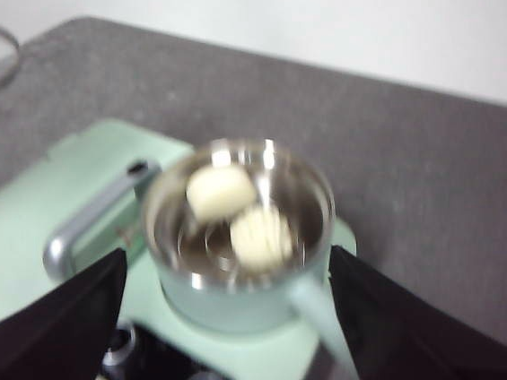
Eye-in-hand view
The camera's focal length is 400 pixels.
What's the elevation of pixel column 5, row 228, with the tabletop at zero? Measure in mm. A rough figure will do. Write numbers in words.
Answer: Eighty-seven millimetres
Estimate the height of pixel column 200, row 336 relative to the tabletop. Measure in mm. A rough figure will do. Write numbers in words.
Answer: Fifty-four millimetres
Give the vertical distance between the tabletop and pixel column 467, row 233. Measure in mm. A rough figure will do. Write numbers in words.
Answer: Zero millimetres
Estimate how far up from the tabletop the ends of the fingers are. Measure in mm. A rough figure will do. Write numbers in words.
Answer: Two hundred seventy-nine millimetres
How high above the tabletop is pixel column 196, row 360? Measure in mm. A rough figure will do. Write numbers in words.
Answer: Fifty-six millimetres
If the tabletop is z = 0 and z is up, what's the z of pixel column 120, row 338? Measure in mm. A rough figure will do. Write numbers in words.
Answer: Seventy-five millimetres
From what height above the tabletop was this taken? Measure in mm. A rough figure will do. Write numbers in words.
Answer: Three hundred eighty-four millimetres
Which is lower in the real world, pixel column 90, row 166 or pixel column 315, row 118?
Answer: Pixel column 315, row 118
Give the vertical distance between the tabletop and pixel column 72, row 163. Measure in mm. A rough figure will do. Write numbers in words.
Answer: Eighty-six millimetres
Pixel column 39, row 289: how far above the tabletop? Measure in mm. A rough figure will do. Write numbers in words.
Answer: Eighty-eight millimetres
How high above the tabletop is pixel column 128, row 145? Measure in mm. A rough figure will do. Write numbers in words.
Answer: Eighty-nine millimetres
